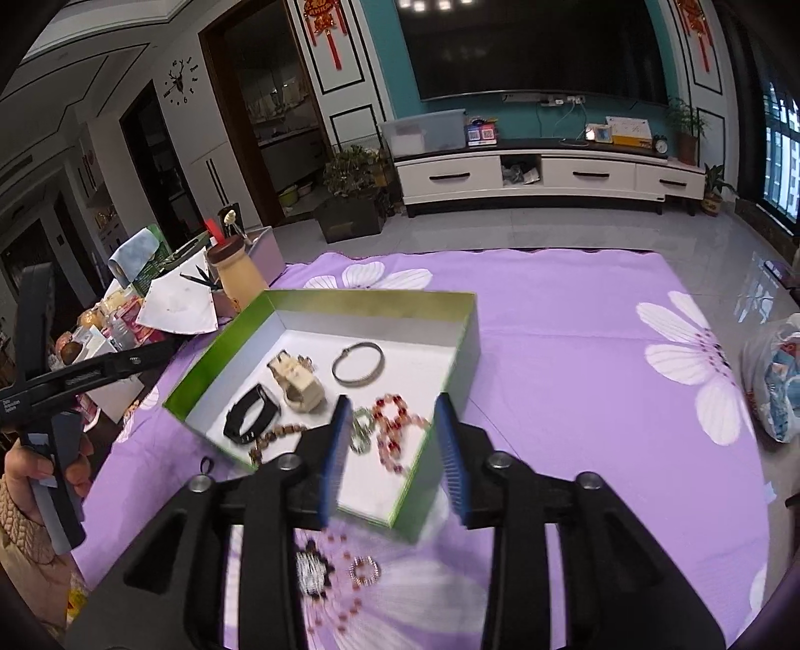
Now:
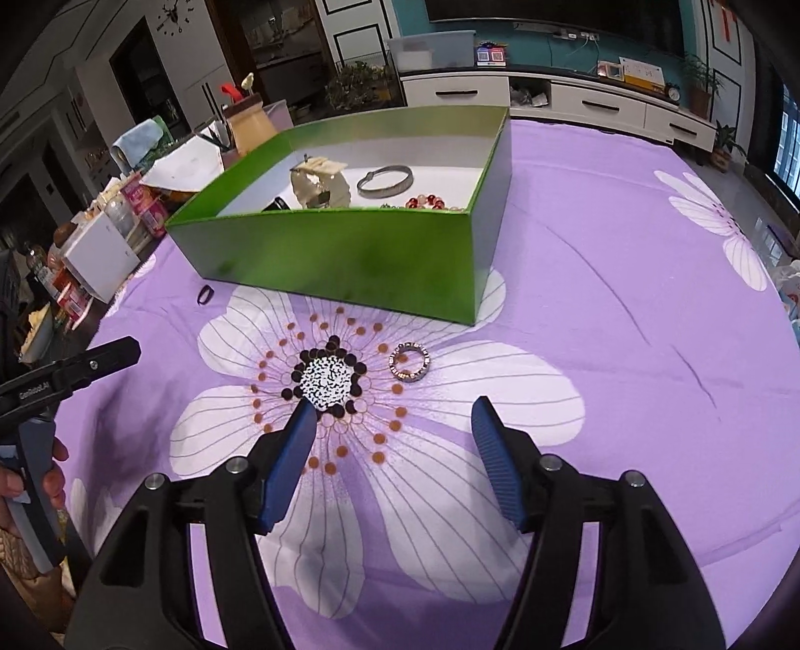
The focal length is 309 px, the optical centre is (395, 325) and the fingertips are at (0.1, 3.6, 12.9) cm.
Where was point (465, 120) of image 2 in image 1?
[435, 305]
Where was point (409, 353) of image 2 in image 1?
[365, 564]
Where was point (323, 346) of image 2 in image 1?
[303, 545]
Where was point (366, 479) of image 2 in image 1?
[334, 640]
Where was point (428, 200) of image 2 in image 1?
[394, 400]
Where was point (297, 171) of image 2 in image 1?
[272, 371]
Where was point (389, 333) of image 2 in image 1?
[352, 545]
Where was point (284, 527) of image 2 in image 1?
out of view
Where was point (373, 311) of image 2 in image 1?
[340, 524]
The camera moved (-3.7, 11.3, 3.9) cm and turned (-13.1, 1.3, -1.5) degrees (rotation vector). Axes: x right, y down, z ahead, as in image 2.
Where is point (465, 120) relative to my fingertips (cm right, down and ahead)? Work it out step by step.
Same point in image 1: (435, 305)
Lens distortion: too large to triangulate
Estimated depth ~ 24.4 cm
Right of the camera ~ 6.8 cm
Down from the camera ~ -19.7 cm
Offset = (right, down, depth) - fingertips = (6.8, -19.7, 24.4) - (0.1, 3.6, 12.9) = (6.7, -23.3, 11.5) cm
Is that point where the fingertips would close? no
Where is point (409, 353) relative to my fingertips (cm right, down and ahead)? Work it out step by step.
Same point in image 1: (365, 564)
Lens distortion: too large to triangulate
Estimated depth ~ 17.0 cm
Right of the camera = (x - centre x) * depth / focal length = (409 - 395) * 17.0 / 309 = 0.8 cm
Down from the camera = (y - centre y) * depth / focal length = (353 - 325) * 17.0 / 309 = 1.5 cm
Offset = (right, down, depth) - fingertips = (0.8, 1.5, 17.0) - (0.1, 3.6, 12.9) = (0.7, -2.1, 4.1) cm
Is that point where the fingertips would close? no
